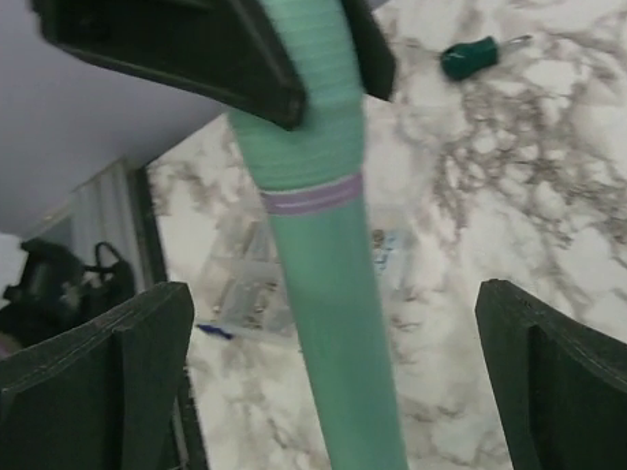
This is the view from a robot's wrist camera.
nearer item, the surface at (342, 93) vs the surface at (455, 385) - The surface at (342, 93)
Distance (the surface at (455, 385), the surface at (286, 12)) - 330 millimeters
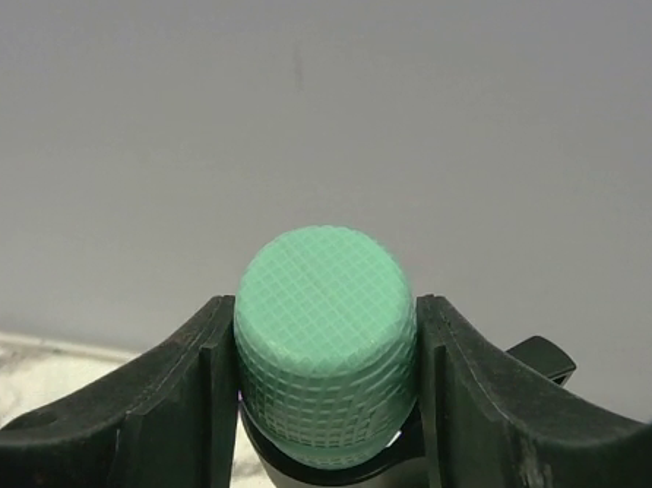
nearer item, the surface at (345, 434) vs the surface at (70, 129) - The surface at (345, 434)
Distance (the surface at (345, 434), the surface at (563, 420)) - 61 millimeters
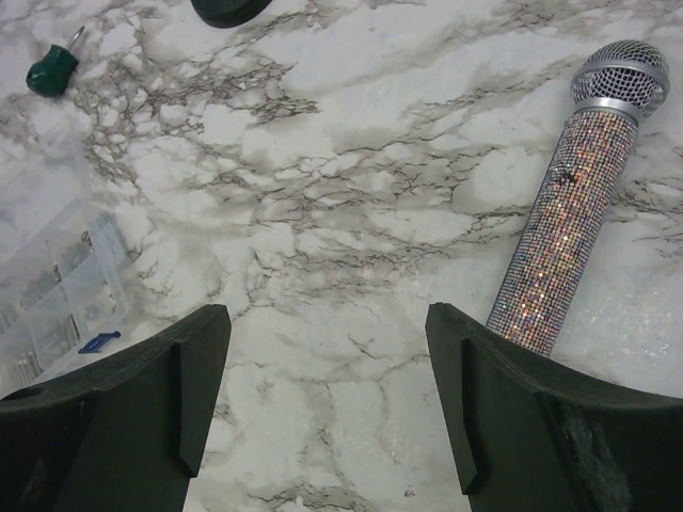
nearer item, the surface at (59, 204) vs the surface at (655, 38) - The surface at (655, 38)
Distance (the surface at (195, 265), the surface at (59, 204)) - 212 millimeters
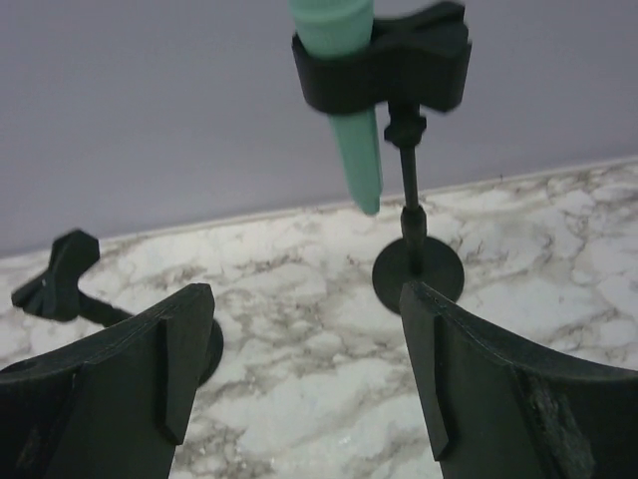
nearer item, the surface at (470, 255) vs the surface at (415, 54) - The surface at (415, 54)
Distance (the surface at (470, 255), the surface at (475, 29)) - 252 millimeters
